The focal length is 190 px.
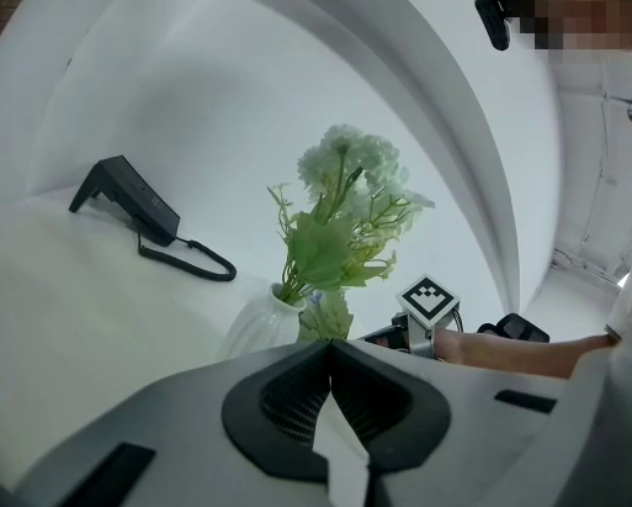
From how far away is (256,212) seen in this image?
0.436 meters

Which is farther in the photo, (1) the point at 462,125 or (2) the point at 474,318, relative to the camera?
(2) the point at 474,318

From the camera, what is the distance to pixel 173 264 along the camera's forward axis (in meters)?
0.277

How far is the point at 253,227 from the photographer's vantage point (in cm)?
44.6

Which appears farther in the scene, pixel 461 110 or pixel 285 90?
pixel 461 110

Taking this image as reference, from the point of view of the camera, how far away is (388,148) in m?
0.118

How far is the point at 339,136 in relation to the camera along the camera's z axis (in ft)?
0.422

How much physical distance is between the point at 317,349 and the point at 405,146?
0.606 m

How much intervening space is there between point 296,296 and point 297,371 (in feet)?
0.299

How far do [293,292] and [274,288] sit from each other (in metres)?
0.018

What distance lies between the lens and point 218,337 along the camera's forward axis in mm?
223

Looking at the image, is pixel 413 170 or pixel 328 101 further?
pixel 413 170

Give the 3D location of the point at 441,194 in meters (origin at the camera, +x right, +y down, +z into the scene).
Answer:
(0.475, -0.225, 0.598)

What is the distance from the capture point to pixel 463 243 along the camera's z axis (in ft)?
2.522

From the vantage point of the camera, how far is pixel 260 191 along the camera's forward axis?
1.375 ft

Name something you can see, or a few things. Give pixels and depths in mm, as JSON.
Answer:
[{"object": "white vase", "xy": [263, 322], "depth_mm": 145}]

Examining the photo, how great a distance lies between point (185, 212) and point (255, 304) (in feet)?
1.196

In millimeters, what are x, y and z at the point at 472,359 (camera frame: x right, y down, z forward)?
(190, 133, 167)
